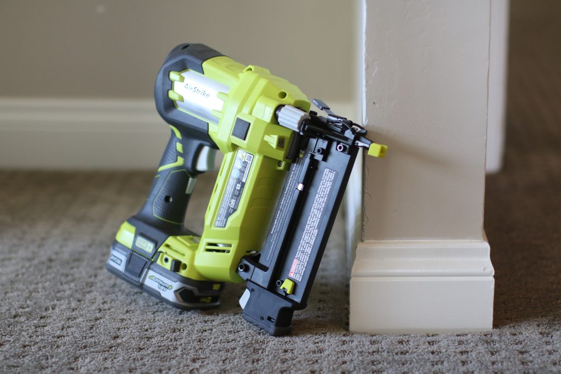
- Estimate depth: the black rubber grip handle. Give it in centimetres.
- It's 115.6 cm away.
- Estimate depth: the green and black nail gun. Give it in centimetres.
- It's 106.0 cm away.
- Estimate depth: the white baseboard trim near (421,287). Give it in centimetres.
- It's 106.3 cm away.
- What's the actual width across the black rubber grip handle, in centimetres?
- roughly 4.7 cm
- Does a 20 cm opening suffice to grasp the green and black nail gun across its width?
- No.
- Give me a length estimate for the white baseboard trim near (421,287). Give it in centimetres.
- I'd say 15.8 cm.
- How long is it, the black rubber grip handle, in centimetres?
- I'd say 11.2 cm.
